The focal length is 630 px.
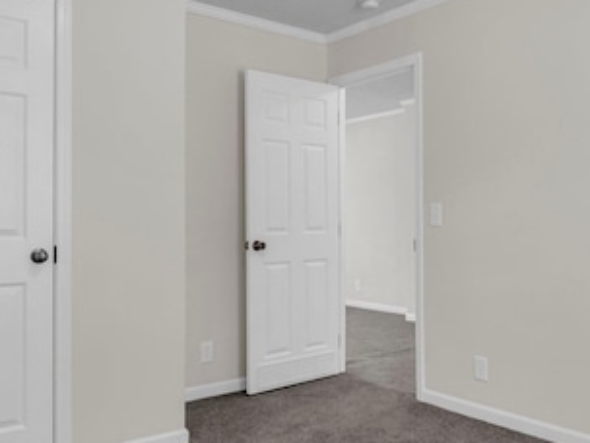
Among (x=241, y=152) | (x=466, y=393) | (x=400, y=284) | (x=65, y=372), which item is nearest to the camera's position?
(x=65, y=372)

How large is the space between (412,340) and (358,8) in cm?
317

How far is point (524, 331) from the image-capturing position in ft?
10.8

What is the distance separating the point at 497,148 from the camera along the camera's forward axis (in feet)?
11.3

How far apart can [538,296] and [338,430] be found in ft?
4.20

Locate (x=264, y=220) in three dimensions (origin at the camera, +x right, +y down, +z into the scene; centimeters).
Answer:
(-19, 0, 420)

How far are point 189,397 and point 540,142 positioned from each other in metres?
2.58

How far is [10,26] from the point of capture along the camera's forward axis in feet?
9.11

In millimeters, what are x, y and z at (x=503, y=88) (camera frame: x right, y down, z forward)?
(1154, -730, 3416)

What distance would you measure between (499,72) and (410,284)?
436 cm

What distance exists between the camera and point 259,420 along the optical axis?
359 cm

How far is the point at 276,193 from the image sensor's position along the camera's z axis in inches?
168

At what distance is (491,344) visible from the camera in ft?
11.4

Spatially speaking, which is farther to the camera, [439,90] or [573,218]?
[439,90]

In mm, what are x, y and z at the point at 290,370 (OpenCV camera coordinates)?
(-22, 1012, 4304)

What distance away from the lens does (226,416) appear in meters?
3.68

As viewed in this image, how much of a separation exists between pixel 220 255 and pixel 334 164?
108 centimetres

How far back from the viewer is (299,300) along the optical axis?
14.3ft

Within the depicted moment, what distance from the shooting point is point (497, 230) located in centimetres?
344

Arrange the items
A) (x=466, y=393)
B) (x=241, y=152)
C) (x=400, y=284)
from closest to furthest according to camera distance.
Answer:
(x=466, y=393) → (x=241, y=152) → (x=400, y=284)

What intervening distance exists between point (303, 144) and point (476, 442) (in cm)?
224

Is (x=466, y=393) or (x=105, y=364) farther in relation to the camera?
(x=466, y=393)

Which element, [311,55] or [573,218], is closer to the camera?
[573,218]
